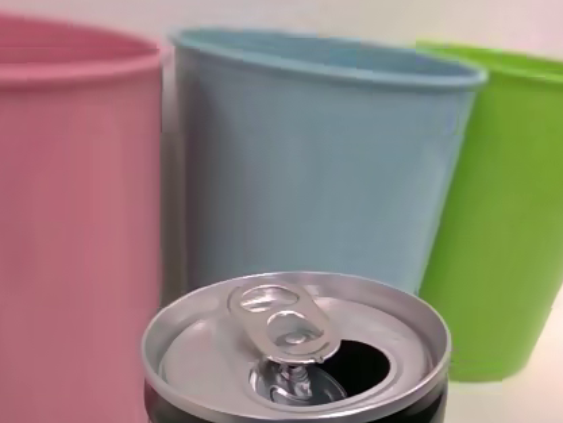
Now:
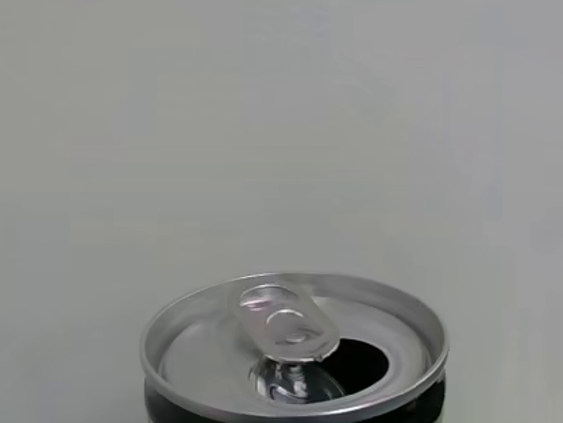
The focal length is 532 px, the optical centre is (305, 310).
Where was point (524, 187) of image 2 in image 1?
out of view
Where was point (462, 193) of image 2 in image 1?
out of view
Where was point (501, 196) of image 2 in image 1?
out of view
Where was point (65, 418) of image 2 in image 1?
out of view
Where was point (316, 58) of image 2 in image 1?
out of view
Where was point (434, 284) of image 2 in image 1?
out of view
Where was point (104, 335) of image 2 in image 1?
out of view
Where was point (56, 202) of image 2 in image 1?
out of view
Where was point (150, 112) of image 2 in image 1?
out of view
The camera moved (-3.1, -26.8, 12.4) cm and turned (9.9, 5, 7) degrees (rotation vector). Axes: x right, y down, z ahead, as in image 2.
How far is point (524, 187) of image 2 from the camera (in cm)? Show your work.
Match in image 1: out of view, so can't triangulate
Depth ≈ 30.6 cm
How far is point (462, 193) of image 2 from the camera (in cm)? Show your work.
Match in image 1: out of view, so can't triangulate
Depth ≈ 26.9 cm
